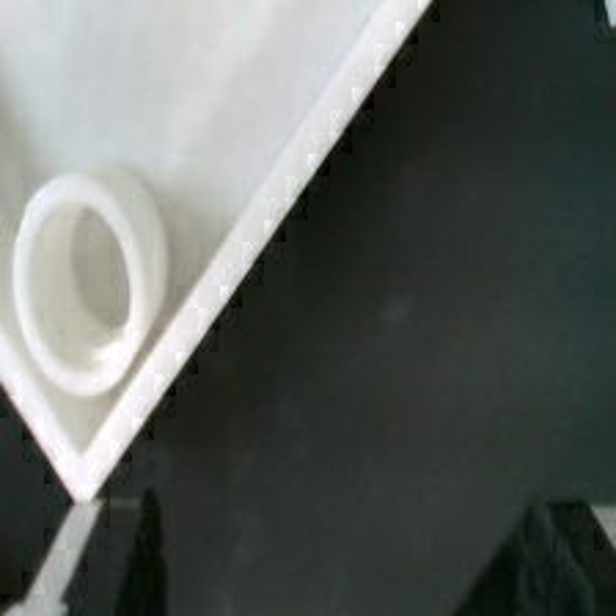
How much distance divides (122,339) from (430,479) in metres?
0.108

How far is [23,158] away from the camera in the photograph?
0.132 m

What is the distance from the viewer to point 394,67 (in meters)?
0.138

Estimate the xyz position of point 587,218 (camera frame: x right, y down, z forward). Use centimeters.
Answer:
(9.6, -1.7, 15.2)

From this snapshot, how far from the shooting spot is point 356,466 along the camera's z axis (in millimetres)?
155

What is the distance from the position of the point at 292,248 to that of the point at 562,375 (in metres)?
0.102

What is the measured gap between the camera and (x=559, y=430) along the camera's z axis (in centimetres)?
16.2

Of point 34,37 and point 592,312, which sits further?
point 592,312

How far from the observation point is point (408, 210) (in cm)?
14.5

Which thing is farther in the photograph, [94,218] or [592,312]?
[592,312]

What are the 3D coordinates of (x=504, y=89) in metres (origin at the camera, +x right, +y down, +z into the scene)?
(0.063, -0.039, 0.143)

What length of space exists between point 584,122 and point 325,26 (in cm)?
8.9

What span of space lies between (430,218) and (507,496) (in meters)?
0.068

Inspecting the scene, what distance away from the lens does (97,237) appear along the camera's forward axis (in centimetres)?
13.6

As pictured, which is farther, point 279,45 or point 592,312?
point 592,312

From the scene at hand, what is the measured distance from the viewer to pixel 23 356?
0.120 metres

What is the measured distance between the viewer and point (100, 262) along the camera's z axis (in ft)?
0.448

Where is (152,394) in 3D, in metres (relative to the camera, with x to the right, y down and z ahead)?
(-0.045, 0.014, 0.122)

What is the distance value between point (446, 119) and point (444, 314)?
1.46 inches

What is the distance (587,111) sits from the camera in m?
0.146
